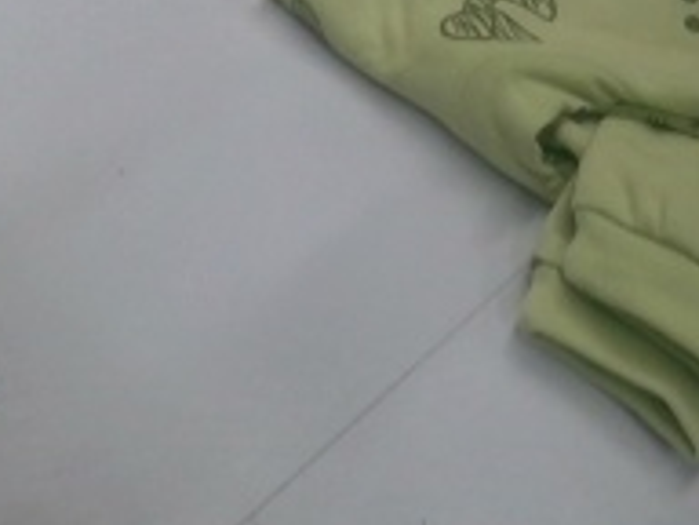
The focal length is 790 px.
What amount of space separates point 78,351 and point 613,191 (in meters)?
0.15

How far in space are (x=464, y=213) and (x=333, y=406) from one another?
76 millimetres

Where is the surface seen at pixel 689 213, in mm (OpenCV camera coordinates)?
(88, -12, 210)

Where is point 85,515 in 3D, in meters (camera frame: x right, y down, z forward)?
(-0.064, 0.061, 0.184)

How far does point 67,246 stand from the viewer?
0.22 metres

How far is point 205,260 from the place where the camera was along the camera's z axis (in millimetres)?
225

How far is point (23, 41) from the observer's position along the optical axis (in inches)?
10.21

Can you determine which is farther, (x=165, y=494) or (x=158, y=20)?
(x=158, y=20)

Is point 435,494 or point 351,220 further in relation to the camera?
point 351,220

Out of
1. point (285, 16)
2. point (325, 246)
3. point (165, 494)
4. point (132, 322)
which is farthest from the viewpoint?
point (285, 16)

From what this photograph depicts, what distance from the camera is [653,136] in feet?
0.75

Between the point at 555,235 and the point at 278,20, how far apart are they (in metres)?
0.12

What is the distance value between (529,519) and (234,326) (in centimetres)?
9.2

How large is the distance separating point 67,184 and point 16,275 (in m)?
0.03

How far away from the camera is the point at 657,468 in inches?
8.21

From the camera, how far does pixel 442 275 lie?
232mm

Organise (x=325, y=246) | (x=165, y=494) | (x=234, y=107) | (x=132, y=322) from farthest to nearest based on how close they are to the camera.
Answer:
(x=234, y=107) → (x=325, y=246) → (x=132, y=322) → (x=165, y=494)

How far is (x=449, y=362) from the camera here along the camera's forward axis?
0.22m

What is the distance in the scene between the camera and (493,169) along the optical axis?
0.25 m

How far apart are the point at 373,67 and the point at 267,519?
0.14 metres

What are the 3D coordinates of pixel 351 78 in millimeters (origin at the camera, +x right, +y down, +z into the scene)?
(0, -61, 268)

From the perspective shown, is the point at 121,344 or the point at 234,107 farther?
the point at 234,107

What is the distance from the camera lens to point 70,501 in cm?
18.5
